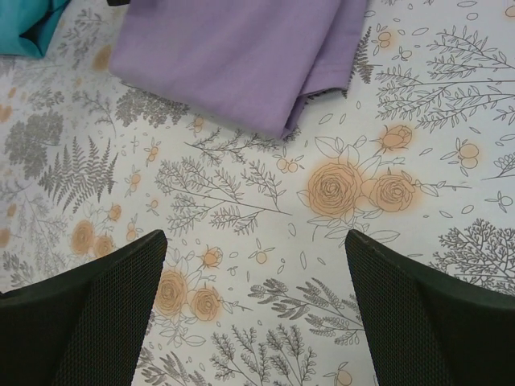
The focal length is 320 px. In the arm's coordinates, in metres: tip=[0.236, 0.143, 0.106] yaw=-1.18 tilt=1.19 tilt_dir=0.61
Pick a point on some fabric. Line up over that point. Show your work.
Fabric: pixel (245, 60)
Spot straight below the gripper: (317, 253)
Error right in the image ≈ -0.049 m
Error up in the image ≈ 0.165 m
Image right, in the arm's axes = (cos(yaw), sin(yaw)) = (cos(-1.18), sin(-1.18)) = (0.381, -0.925)
Image up, in the arm's axes = (-sin(yaw), cos(yaw)) = (0.925, 0.381)
Move = error right · image right + error up · image up = -0.049 · (0.381, -0.925) + 0.165 · (0.925, 0.381) = (0.134, 0.108) m
Target = tip + move = (0.236, 0.143) + (0.134, 0.108) = (0.370, 0.251) m
Distance to move = √(0.134² + 0.108²) = 0.172 m
Lined up already (within 0.02 m)? 0.172 ≥ 0.02, so no
